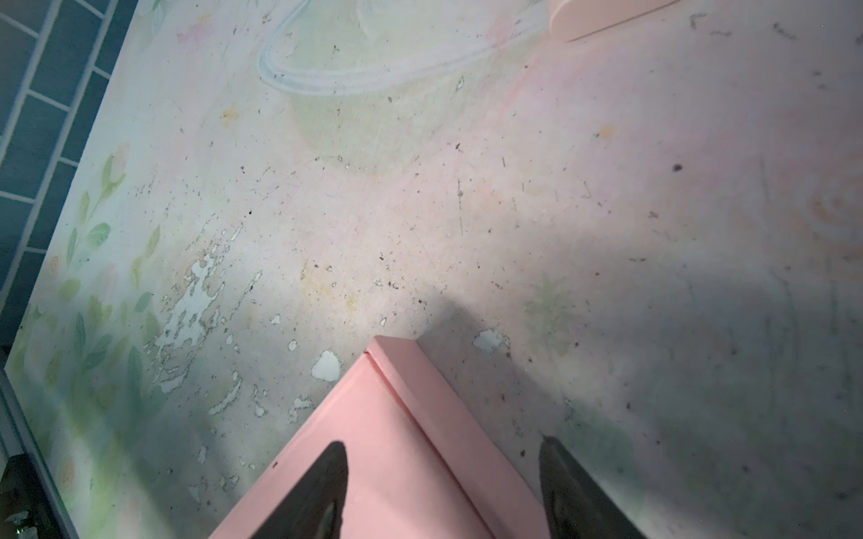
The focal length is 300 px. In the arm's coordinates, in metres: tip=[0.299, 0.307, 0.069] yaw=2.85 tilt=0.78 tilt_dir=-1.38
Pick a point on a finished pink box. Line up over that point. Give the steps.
Finished pink box: at (433, 481)
Going straight down, the gripper lands at: (461, 437)
Error right in the picture ≈ -0.008 m
Error up in the picture ≈ -0.014 m
Picture right, in the arm's axes = (cos(yaw), sin(yaw)) = (cos(2.85), sin(2.85)) = (-0.958, 0.287)
Picture up, in the arm's axes = (-sin(yaw), cos(yaw)) = (-0.287, -0.958)
Move = error right × picture right + error up × picture up = -0.008 × (-0.958, 0.287) + (-0.014) × (-0.287, -0.958) = (0.012, 0.011) m
New position = tip + move = (0.299, 0.307) + (0.012, 0.011) = (0.311, 0.318) m
Length of the move = √(0.012² + 0.011²) = 0.016 m
Already lined up (within 0.02 m)? 0.016 < 0.02, so yes
